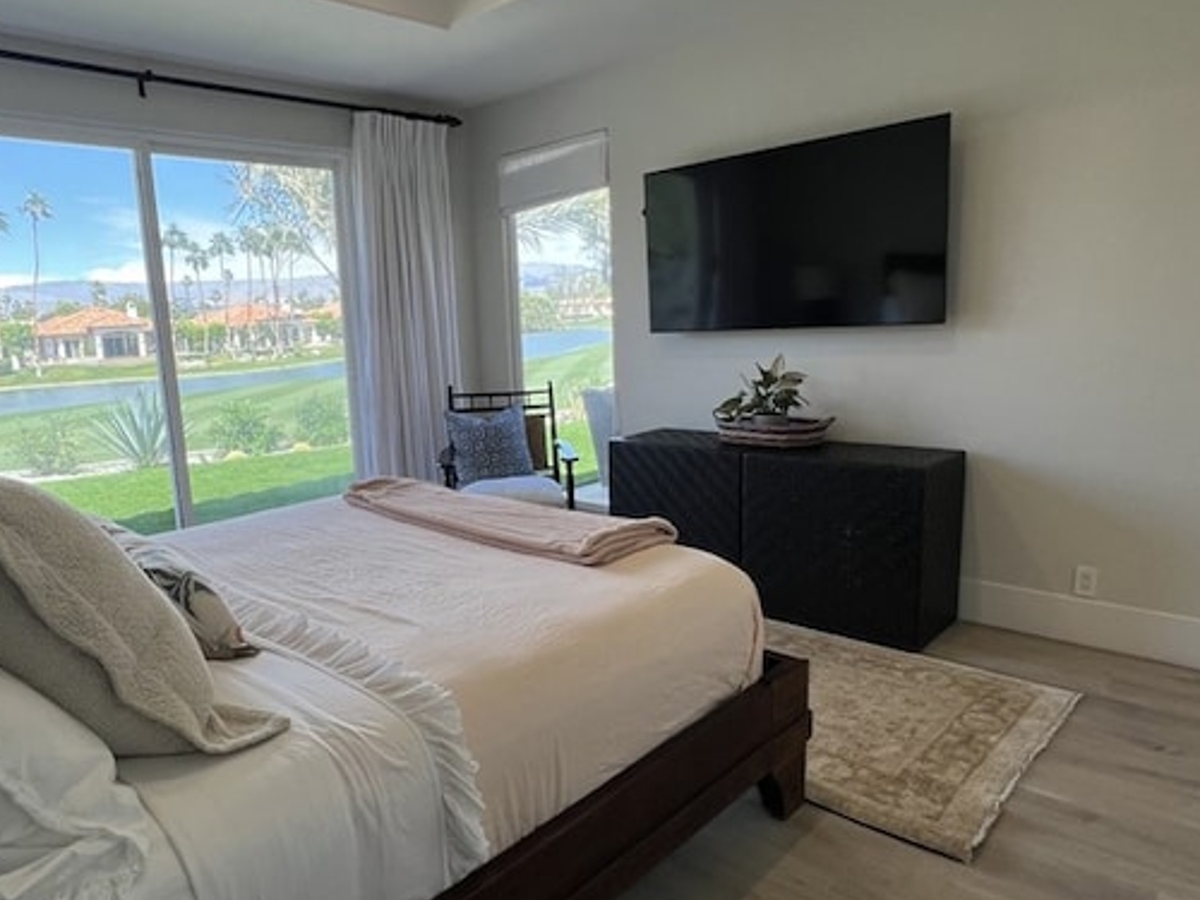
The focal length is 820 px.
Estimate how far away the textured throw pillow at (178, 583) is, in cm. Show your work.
Edges: (121, 527), (230, 661)
Real size ≈ 35.9 cm
Size in pixels = √((230 - 121)² + (661 - 527)²) = 173 px
Depth = focal length · real size / size in pixels = 820 · 35.9 / 173 = 170.2 cm
